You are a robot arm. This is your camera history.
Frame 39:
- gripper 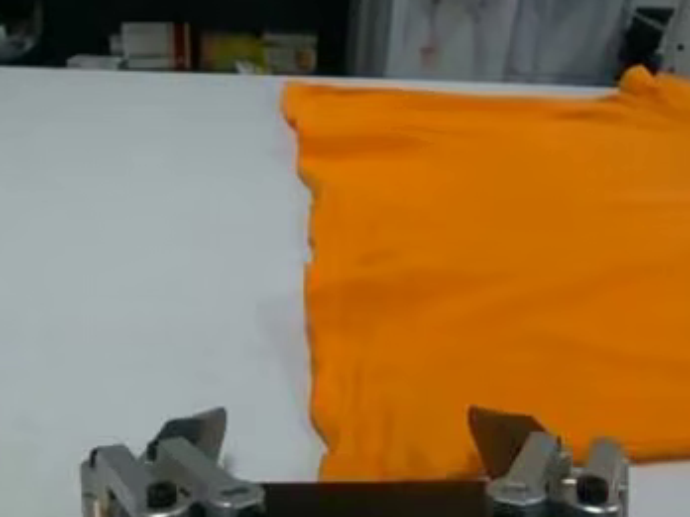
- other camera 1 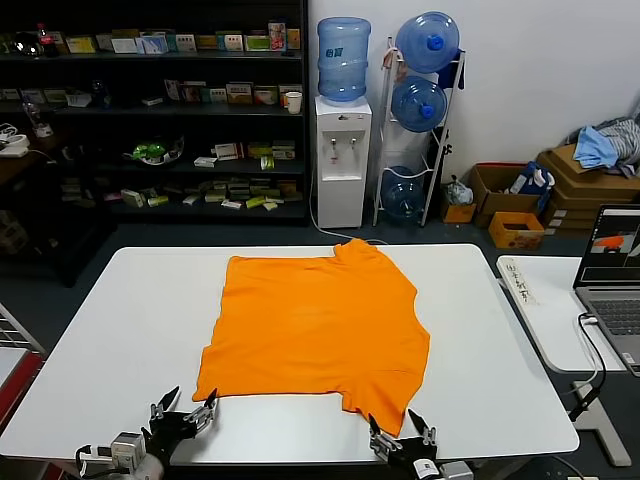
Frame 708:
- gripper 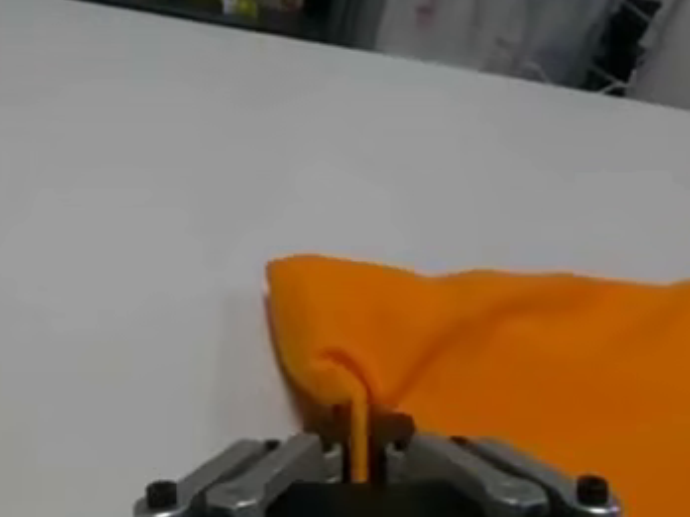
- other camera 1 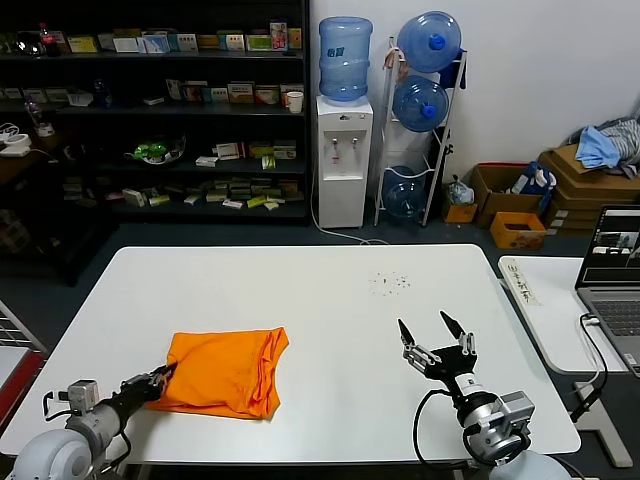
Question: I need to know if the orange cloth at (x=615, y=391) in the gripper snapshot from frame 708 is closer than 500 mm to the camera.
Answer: Yes

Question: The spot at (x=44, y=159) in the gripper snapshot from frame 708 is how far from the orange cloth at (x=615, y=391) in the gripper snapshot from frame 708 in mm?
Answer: 294

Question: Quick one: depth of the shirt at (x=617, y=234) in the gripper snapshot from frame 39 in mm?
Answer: 386

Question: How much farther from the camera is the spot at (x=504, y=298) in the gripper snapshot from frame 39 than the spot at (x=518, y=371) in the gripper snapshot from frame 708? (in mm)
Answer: 47

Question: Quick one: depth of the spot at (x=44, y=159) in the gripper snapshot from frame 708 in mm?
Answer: 331

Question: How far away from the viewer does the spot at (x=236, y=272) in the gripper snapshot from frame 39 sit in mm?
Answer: 331

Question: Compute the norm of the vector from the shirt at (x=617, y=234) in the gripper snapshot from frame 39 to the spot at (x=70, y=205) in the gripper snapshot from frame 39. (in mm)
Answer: 323

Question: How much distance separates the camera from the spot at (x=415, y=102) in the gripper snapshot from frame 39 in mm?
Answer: 546

